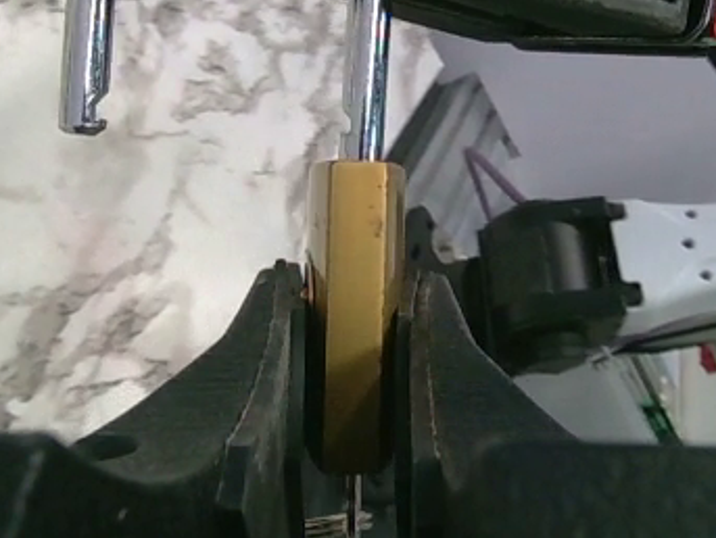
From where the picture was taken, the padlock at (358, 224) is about 12 cm away.
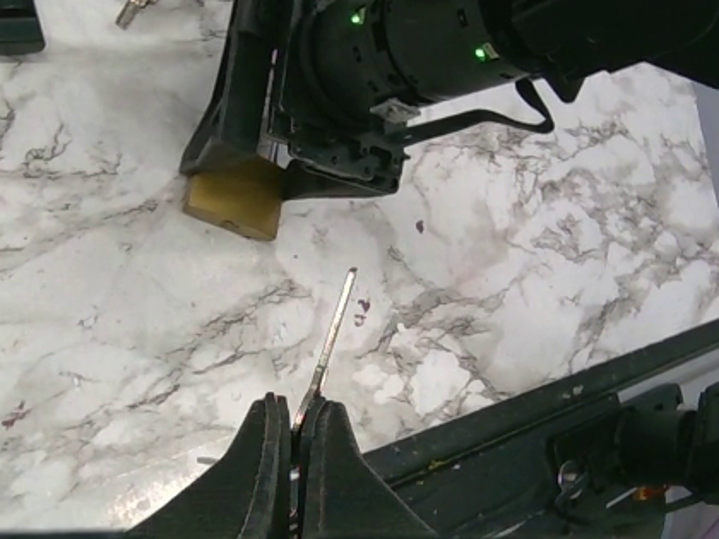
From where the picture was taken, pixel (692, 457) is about 50 cm away.
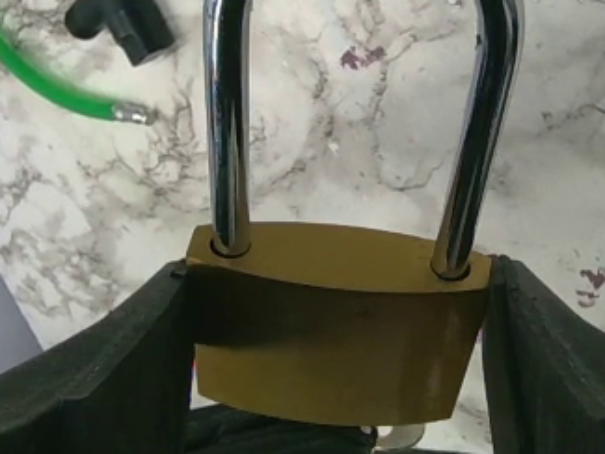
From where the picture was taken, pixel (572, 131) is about 26 cm away.
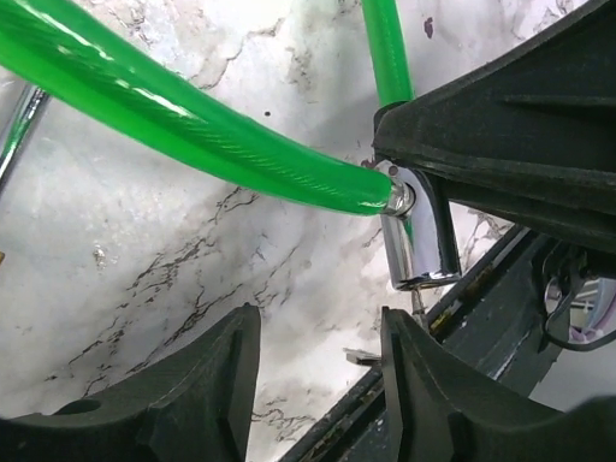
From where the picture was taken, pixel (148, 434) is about 7 cm away.
